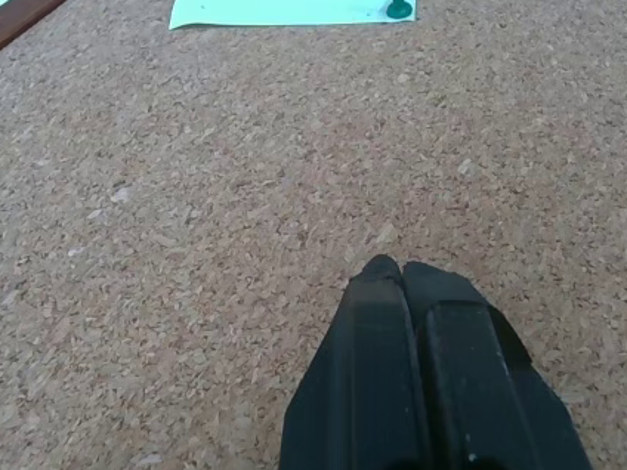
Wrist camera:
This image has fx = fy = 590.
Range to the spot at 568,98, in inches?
The depth is 5.5 in.
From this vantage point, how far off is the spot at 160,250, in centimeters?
12.6 cm.
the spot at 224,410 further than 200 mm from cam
No
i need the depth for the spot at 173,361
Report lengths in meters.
0.108 m from the camera.
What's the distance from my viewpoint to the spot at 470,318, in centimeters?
It's about 7.5 cm away.
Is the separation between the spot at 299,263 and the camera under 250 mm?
Yes
